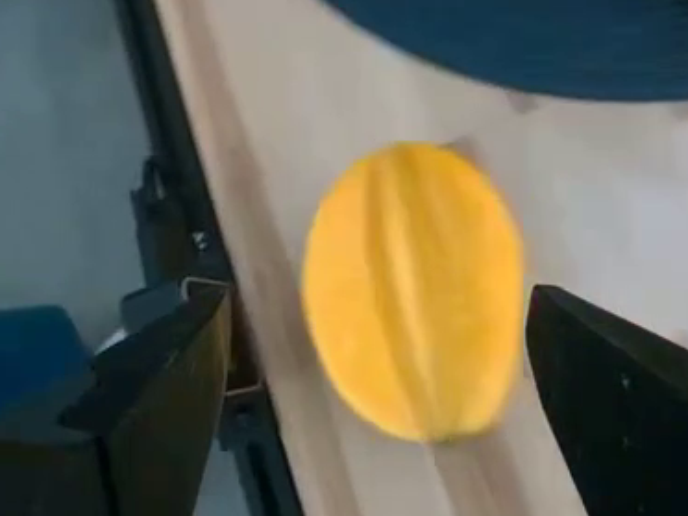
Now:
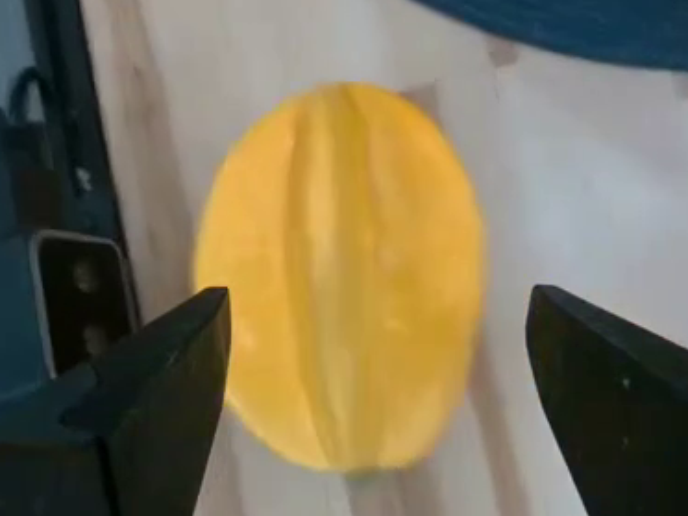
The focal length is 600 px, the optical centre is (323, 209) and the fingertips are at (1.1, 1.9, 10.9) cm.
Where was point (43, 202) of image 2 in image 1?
[174, 261]
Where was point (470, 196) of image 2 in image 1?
[507, 215]
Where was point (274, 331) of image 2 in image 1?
[369, 334]
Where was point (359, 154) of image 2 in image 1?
[419, 195]
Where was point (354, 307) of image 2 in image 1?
[428, 306]
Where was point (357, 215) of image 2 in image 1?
[424, 241]
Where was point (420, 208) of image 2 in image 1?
[471, 231]
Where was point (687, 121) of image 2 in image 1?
[684, 139]
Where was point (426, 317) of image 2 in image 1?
[485, 313]
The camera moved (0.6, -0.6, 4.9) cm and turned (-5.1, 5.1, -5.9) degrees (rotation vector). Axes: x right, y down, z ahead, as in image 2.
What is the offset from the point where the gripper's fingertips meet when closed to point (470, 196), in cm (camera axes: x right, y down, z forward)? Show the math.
Match in image 1: (507, 215)
Lens distortion: small
Corrected for the turn = (507, 215) rotated by (5.1, -5.1, 5.9) degrees = (451, 178)
Disparity in x = 451 − 470 = -19 px
Pixels from centre = 451 − 323 = 128 px
Depth = (focal length × move right − pixels from centre × move ahead) ÷ disparity = (600 × 0.6 − 128 × 4.9) ÷ (-19) = (360 − 627.2) ÷ (-19) = -267.2 ÷ (-19) = 14.1 cm
Right of the camera = (x − centre x) × depth ÷ focal length = (470 − 323) × 14.1 ÷ 600 = 3.5 cm
Down from the camera = (y − centre y) × depth ÷ focal length = (196 − 209) × 14.1 ÷ 600 = -0.3 cm
From the fingertips = (right, down, depth) − fingertips = (3.5, -0.3, 14.1) − (1.1, 1.9, 10.9) = (2.4, -2.2, 3.2) cm
Between the fingers? no
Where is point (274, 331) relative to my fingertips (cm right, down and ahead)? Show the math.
Match in image 1: (369, 334)
Lens distortion: small
Corrected for the turn = (369, 334) rotated by (5.1, -5.1, 5.9) degrees = (305, 280)
Disparity in y = 280 − 331 = -51 px
Pixels from centre = 280 − 209 = 71 px
Depth = (focal length × move down − pixels from centre × move ahead) ÷ disparity = (600 × (-0.6) − 71 × 4.9) ÷ (-51) = (-360 − 347.9) ÷ (-51) = -707.9 ÷ (-51) = 13.9 cm
Right of the camera = (x − centre x) × depth ÷ focal length = (274 − 323) × 13.9 ÷ 600 = -1.1 cm
Down from the camera = (y − centre y) × depth ÷ focal length = (331 − 209) × 13.9 ÷ 600 = 2.8 cm
From the fingertips = (right, down, depth) − fingertips = (-1.1, 2.8, 13.9) − (1.1, 1.9, 10.9) = (-2.2, 0.9, 3.0) cm
Between the fingers? no
